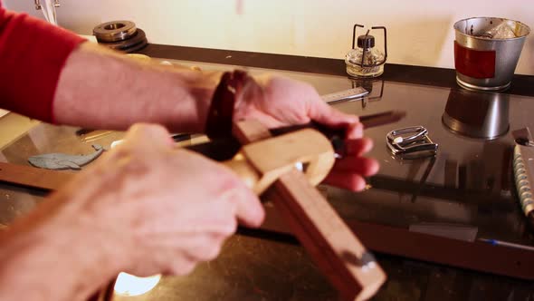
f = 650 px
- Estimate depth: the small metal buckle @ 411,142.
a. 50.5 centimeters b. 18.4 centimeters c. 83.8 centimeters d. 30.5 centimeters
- c. 83.8 centimeters
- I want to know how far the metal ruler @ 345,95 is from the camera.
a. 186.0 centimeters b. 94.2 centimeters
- b. 94.2 centimeters
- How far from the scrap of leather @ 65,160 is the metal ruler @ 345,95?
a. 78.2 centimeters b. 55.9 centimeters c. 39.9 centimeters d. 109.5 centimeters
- c. 39.9 centimeters
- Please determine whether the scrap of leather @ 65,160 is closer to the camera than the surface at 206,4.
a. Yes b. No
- a. Yes
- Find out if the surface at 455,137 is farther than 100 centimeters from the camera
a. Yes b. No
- b. No
